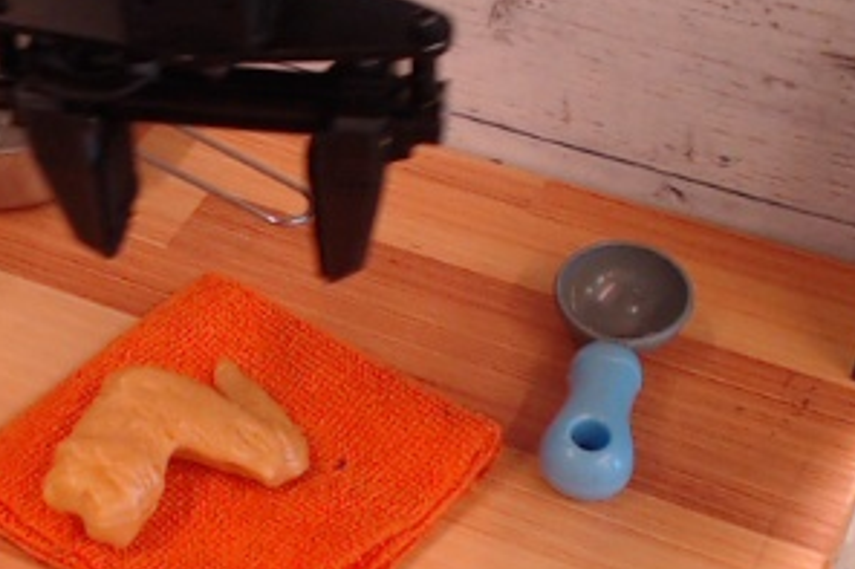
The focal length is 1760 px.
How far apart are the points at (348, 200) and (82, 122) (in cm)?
6.0
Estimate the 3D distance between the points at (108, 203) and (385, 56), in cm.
8.2
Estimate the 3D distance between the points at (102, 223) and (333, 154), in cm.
6.3
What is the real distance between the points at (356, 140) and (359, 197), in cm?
1.7
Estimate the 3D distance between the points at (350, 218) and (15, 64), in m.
0.08
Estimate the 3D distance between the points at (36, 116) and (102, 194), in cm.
3.0
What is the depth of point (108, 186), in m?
0.41
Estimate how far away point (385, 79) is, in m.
0.36
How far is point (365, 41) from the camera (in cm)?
35.4
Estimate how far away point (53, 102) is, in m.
0.38
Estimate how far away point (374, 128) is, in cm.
36.1
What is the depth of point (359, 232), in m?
0.39
